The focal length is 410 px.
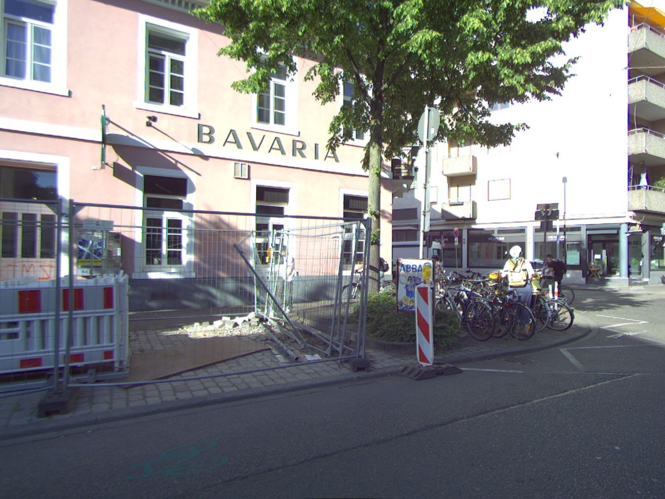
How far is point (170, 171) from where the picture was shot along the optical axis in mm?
11171

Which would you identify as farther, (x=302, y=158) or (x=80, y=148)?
(x=302, y=158)

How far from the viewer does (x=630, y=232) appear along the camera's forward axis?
86.5ft

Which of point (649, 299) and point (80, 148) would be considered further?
point (649, 299)

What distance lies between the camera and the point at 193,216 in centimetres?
1144

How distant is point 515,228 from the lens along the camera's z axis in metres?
31.0

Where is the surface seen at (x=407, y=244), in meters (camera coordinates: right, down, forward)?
(4.77, -0.31, 25.65)

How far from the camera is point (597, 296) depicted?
15298 mm

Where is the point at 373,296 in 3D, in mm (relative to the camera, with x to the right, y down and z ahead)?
(816, 904, 8220)

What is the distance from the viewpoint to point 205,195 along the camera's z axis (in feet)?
38.0

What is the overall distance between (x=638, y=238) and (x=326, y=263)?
20997 mm

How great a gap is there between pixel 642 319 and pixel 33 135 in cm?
1511

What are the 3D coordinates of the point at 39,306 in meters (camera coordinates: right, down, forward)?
(-3.28, 0.61, 4.71)

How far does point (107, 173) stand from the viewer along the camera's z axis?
34.3 feet

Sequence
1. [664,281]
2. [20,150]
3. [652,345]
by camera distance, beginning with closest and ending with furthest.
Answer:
[652,345]
[20,150]
[664,281]

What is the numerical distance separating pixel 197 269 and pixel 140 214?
2004mm

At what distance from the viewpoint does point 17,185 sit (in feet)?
46.6

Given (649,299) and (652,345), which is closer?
(652,345)

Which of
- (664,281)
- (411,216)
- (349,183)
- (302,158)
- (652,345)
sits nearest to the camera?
(652,345)

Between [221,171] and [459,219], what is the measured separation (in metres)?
20.2

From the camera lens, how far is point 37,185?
1421 cm

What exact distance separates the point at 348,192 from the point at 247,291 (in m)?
4.70

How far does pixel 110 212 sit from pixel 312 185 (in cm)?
571
